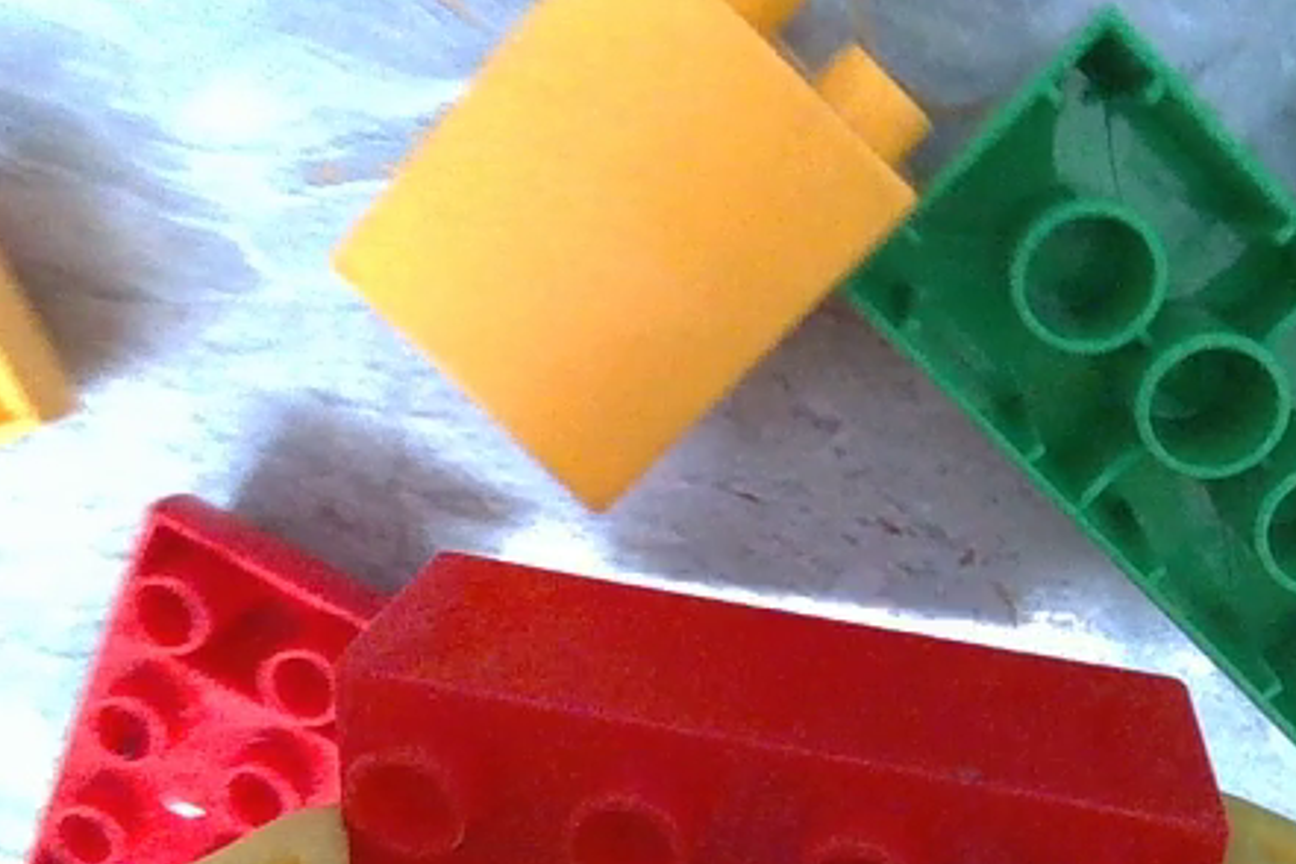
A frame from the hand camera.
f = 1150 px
Please tell me the depth of the green brick at (x=1103, y=280) as seen from the camera. No need to be exact.
Answer: 110 millimetres from the camera.
I'd like to know the width of the yellow brick at (x=639, y=195). No need to be exact.
Answer: My estimate is 38 millimetres.
